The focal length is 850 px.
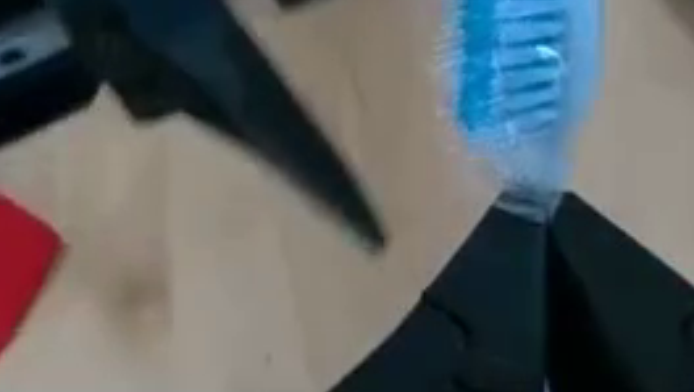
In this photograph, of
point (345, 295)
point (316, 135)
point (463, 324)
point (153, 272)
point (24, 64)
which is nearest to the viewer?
point (463, 324)

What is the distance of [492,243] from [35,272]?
0.32 metres

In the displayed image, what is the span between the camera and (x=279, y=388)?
1.025 ft

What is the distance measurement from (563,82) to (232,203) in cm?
28.4

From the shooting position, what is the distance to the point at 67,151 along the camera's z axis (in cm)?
42.8

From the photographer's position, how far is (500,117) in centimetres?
9.9

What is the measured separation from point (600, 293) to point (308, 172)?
101mm

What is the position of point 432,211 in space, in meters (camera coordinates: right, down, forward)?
(0.034, 0.006, 0.334)

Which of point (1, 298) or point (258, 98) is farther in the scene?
point (1, 298)

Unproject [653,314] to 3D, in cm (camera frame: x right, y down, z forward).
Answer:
(2.6, 1.0, 7.1)

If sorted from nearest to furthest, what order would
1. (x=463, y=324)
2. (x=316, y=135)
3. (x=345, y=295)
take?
1. (x=463, y=324)
2. (x=316, y=135)
3. (x=345, y=295)

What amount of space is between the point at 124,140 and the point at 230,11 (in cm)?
25.1

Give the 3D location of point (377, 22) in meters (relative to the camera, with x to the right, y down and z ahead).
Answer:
(0.016, -0.085, 0.412)

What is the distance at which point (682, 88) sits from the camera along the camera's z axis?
1.079 feet

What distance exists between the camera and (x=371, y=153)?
363mm

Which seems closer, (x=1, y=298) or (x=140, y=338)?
(x=140, y=338)

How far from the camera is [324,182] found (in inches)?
6.76

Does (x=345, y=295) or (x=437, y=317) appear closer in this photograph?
(x=437, y=317)

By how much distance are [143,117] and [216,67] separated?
0.137 ft

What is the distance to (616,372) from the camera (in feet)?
0.23

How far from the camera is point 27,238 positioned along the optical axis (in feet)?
1.26

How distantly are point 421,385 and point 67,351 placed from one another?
0.32 m

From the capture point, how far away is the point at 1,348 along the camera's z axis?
1.195 feet
